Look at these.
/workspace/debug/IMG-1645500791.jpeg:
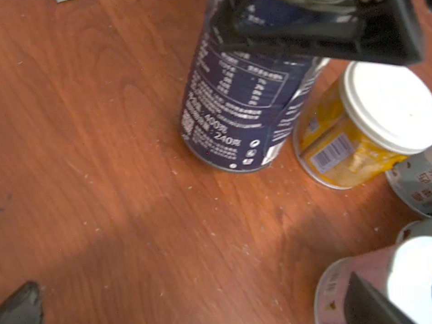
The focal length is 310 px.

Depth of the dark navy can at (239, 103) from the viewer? ~16.0 cm.
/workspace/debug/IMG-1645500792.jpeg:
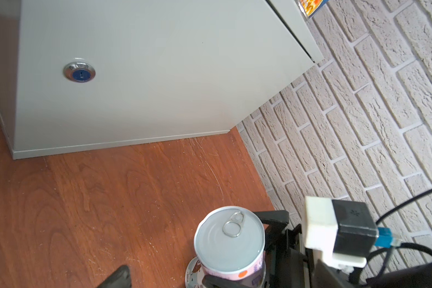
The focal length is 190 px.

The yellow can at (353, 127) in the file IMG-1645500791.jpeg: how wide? ~6.5 cm.
